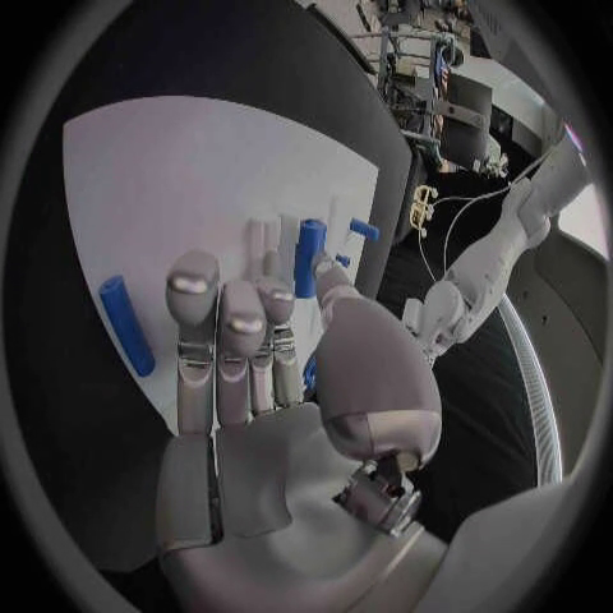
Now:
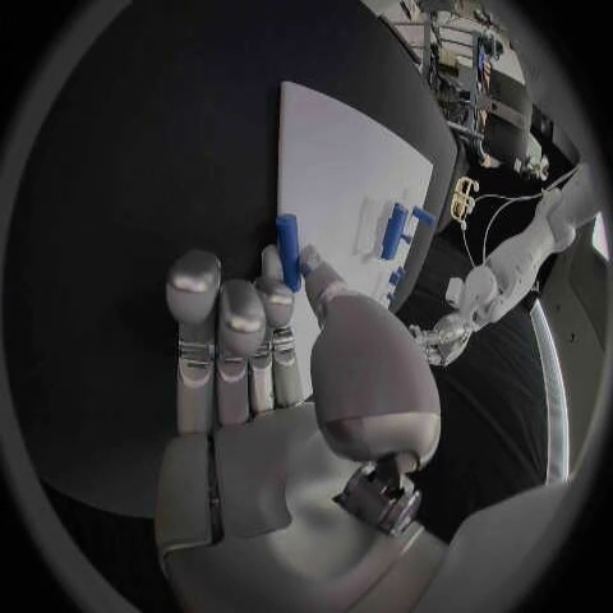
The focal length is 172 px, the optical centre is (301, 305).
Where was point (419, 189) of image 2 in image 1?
[359, 199]
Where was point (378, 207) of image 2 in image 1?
[280, 231]
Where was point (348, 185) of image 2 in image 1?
[200, 215]
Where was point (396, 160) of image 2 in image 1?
[306, 160]
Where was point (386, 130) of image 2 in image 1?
[276, 118]
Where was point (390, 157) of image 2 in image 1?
[291, 157]
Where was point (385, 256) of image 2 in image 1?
[300, 296]
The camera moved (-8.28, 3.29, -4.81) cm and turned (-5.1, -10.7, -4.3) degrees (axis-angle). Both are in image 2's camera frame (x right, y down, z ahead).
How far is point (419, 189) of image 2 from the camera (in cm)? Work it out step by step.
In image 1: (359, 199)
Lens distortion: too large to triangulate
Estimated depth ≈ 25.3 cm
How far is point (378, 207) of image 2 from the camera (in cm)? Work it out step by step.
In image 1: (280, 231)
Lens distortion: too large to triangulate
Estimated depth ≈ 18.7 cm
